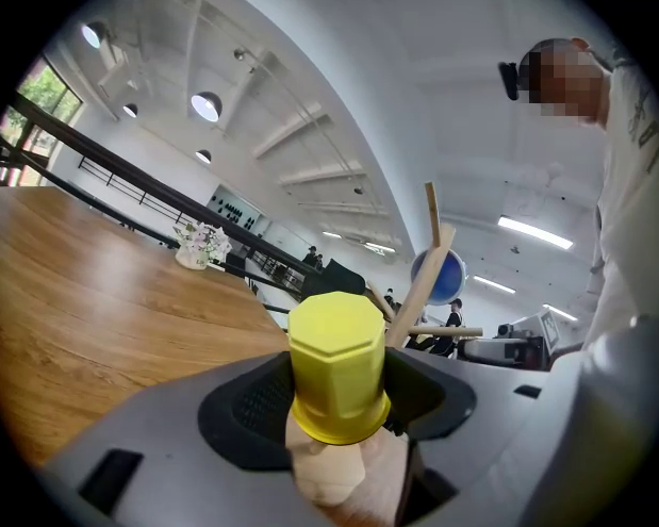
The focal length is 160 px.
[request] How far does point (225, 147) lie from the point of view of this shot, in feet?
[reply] Approx. 15.3 ft.
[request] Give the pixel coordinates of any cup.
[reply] (336, 365)
